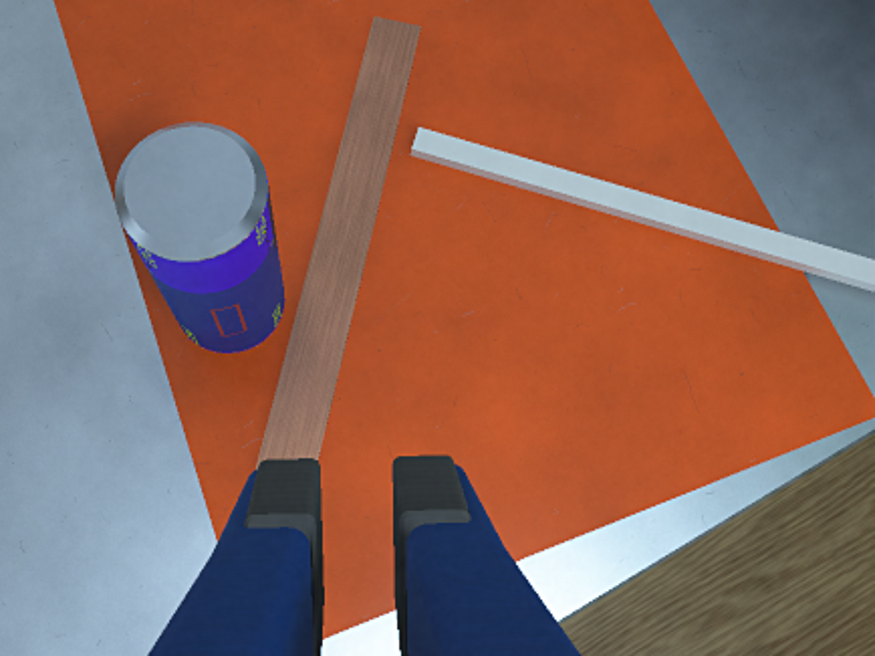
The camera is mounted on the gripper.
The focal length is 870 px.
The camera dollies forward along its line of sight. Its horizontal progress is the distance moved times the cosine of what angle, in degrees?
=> 73
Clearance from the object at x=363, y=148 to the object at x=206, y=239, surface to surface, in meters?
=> 0.006
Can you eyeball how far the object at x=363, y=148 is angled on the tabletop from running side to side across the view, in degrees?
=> 79
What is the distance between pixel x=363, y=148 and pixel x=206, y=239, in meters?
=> 0.176
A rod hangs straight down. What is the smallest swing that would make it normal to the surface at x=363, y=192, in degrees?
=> 0
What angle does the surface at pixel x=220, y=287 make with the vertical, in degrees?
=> 0
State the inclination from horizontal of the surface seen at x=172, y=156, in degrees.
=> 0
